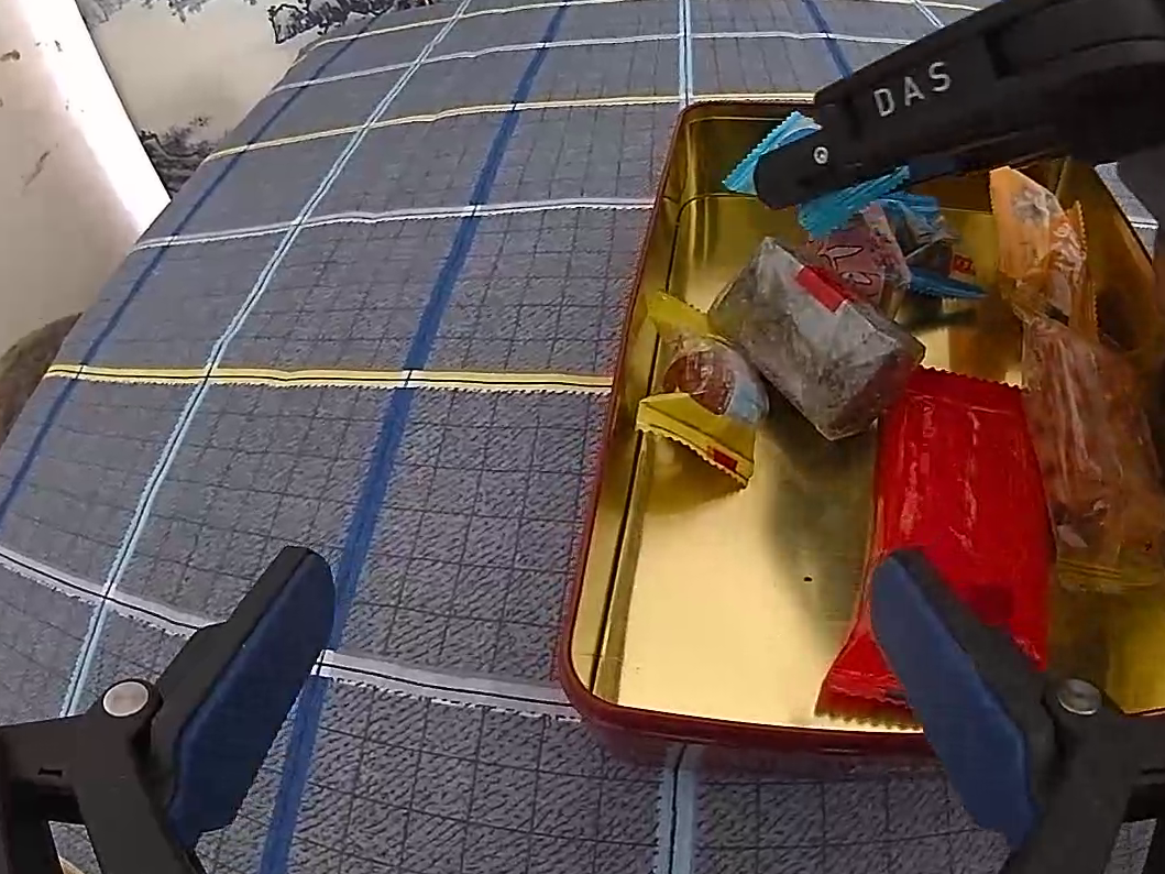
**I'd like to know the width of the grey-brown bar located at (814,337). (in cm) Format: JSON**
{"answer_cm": 3.6}

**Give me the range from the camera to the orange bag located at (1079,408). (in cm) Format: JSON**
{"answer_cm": 16.4}

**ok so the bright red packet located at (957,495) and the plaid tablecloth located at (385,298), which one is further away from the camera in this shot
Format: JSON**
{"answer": "plaid tablecloth"}

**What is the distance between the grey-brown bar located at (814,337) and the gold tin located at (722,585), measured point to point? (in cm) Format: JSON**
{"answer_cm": 7.7}

